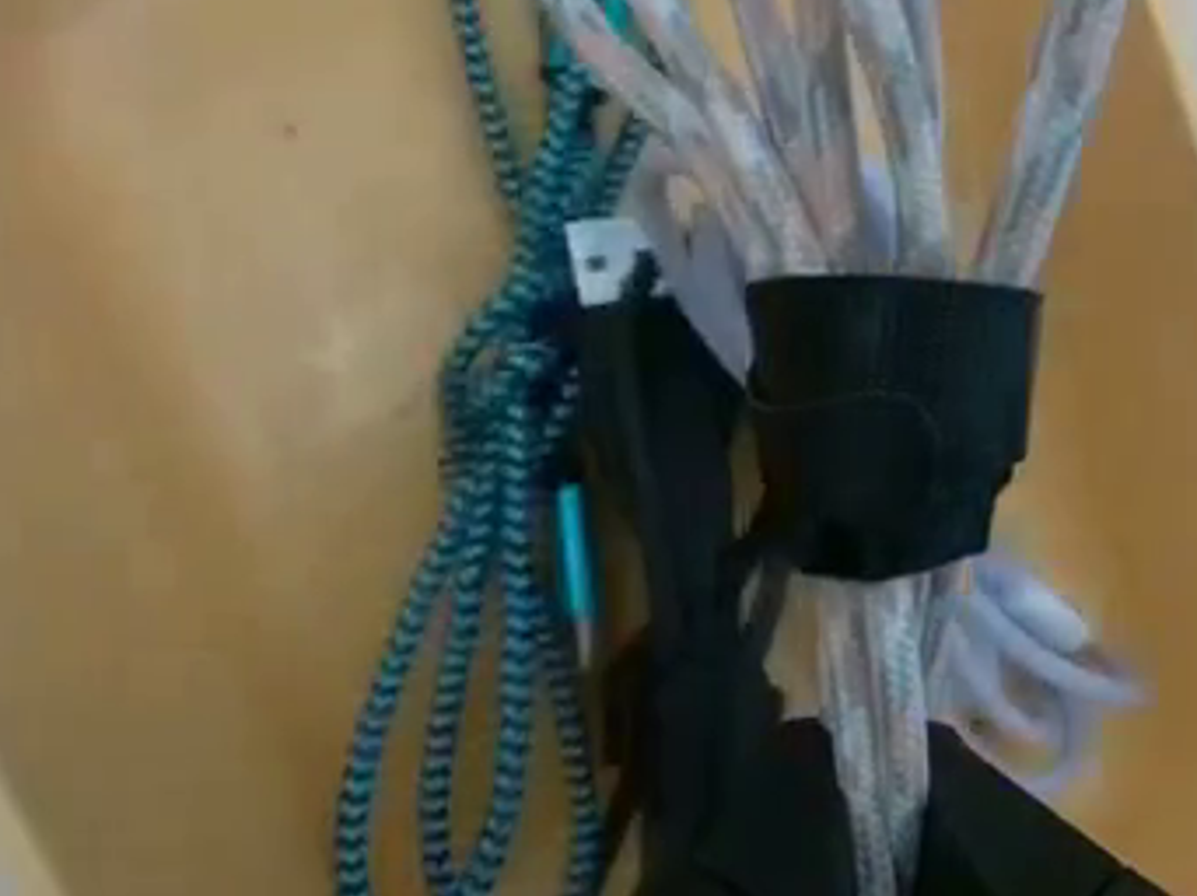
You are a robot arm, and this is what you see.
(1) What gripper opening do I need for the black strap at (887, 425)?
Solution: Around 2.2 cm, I'd say.
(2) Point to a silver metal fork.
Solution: There isn't a silver metal fork in this view.
